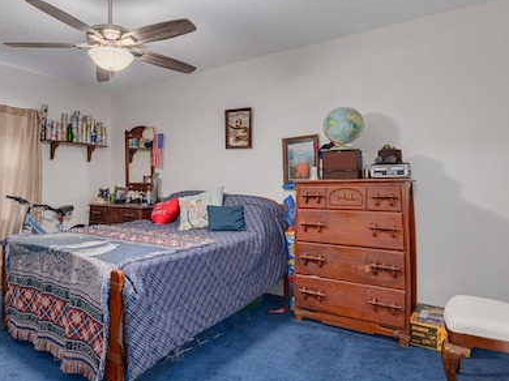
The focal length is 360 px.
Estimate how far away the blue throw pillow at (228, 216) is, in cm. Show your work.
Edge pixels: (207, 218), (245, 218)
True span ~ 35.5 cm
Span in pixels = 245 - 207 = 38 px
Depth = focal length * true span / span in pixels = 360 * 35.5 / 38 = 336.3 cm
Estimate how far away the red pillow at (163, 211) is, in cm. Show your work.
Edge pixels: (151, 211), (179, 211)
True span ~ 30.8 cm
Span in pixels = 179 - 151 = 28 px
Depth = focal length * true span / span in pixels = 360 * 30.8 / 28 = 396.0 cm
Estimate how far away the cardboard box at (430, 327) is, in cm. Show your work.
Edge pixels: (428, 304), (428, 349)
True span ~ 31.1 cm
Span in pixels = 349 - 304 = 45 px
Depth = focal length * true span / span in pixels = 360 * 31.1 / 45 = 248.8 cm
